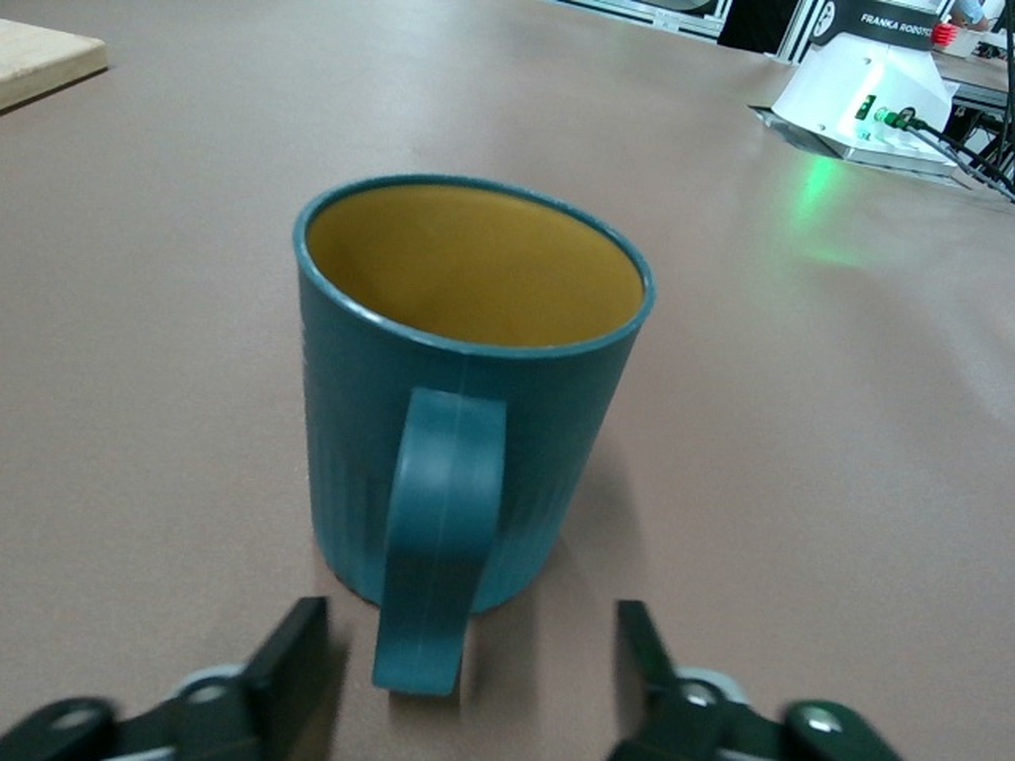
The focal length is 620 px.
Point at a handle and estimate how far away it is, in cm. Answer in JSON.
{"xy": [449, 474], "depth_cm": 10.1}
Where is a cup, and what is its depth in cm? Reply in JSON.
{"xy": [473, 309], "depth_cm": 18.2}
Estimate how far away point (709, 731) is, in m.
0.10
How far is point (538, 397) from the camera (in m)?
0.12
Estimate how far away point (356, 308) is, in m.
0.11
